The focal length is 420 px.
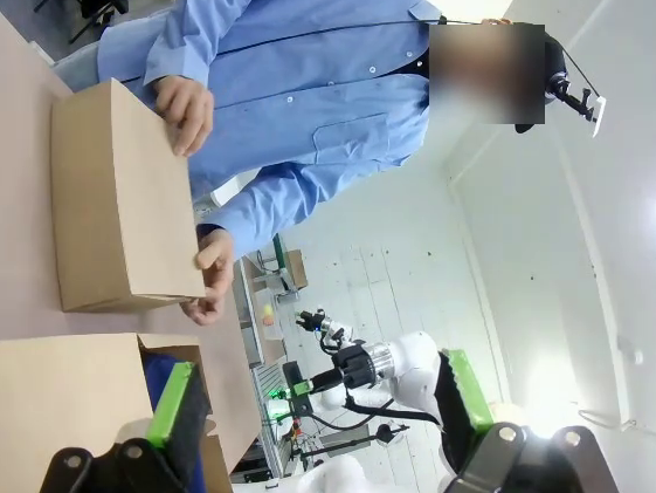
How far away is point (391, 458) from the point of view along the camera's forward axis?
10.813 feet

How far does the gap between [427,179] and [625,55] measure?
233.5 centimetres

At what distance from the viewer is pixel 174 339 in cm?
43.2

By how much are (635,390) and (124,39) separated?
246.8 centimetres

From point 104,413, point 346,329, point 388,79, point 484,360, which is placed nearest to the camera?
point 104,413

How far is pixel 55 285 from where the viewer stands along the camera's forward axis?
0.356 m

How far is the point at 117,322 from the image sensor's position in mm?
477

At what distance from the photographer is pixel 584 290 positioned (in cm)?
209.5

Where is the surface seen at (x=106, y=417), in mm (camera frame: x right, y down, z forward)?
(-171, 133, 281)

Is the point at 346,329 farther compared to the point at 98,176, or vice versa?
the point at 346,329

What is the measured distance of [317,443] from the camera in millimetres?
2594

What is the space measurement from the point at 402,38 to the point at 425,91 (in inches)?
4.17

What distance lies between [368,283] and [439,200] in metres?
0.965

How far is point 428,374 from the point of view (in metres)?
0.897

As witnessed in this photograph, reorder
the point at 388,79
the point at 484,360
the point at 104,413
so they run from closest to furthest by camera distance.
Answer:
1. the point at 104,413
2. the point at 388,79
3. the point at 484,360

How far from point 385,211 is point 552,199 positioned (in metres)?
1.620

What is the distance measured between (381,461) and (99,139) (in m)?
3.570

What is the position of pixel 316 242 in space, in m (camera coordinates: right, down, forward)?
(-0.100, -0.030, 3.643)

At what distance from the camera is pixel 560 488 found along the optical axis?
0.256 feet

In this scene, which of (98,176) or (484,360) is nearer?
(98,176)

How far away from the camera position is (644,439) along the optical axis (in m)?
1.602

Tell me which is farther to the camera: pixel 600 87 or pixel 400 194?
pixel 400 194

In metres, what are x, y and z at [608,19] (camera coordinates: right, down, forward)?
(1.287, -1.031, 1.436)
